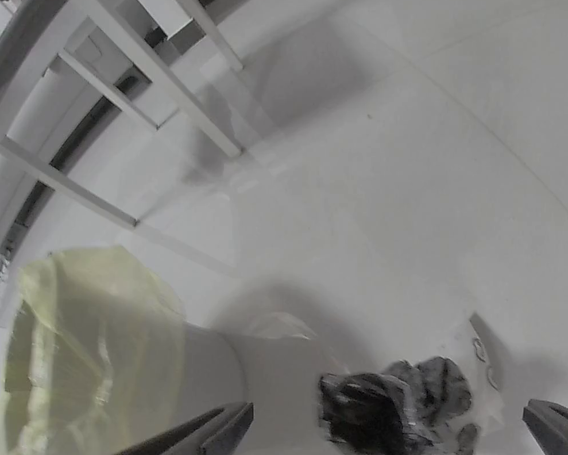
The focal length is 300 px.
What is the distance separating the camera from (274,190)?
495 mm

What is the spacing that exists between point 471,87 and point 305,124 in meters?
0.290

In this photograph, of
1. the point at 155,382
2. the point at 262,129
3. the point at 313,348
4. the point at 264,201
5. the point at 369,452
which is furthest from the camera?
the point at 262,129

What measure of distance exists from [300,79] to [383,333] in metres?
0.552

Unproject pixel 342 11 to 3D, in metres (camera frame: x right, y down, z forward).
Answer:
(0.117, -0.588, 0.717)

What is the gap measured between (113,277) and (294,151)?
13.74 inches

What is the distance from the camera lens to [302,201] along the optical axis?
449 millimetres

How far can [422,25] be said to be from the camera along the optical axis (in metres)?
0.516

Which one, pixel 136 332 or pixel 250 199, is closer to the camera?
pixel 136 332

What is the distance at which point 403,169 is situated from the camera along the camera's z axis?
375 mm

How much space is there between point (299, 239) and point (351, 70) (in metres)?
0.365

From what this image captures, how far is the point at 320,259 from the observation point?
0.384 m

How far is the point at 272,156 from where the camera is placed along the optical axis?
542 mm

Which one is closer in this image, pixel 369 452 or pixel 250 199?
pixel 369 452

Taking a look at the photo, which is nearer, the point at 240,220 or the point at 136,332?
the point at 136,332

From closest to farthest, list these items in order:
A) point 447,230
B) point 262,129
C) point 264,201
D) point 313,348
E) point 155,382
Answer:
point 155,382 → point 447,230 → point 313,348 → point 264,201 → point 262,129

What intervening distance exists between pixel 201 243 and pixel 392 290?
35.6 cm

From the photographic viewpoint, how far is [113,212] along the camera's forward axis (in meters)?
0.693

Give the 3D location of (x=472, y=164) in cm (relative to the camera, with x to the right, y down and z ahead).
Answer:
(23.0, -8.6, 31.9)

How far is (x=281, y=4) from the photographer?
0.997 metres

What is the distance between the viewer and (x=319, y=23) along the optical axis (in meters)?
0.739

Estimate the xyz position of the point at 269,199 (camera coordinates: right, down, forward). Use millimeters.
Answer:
(-24, -44, 492)

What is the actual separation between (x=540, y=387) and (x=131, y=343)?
0.349m
